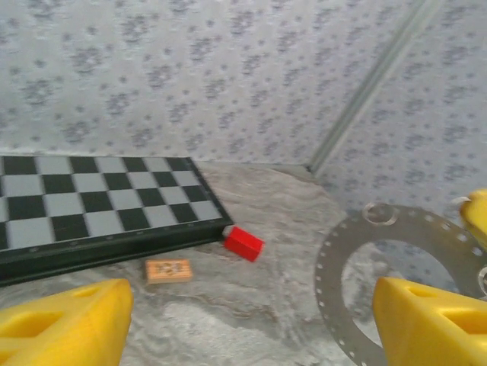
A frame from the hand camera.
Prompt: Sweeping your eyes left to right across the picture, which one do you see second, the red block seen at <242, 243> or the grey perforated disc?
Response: the grey perforated disc

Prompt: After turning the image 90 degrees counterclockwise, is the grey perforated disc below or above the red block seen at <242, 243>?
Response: above

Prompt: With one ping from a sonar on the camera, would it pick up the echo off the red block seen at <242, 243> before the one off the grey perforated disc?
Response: no

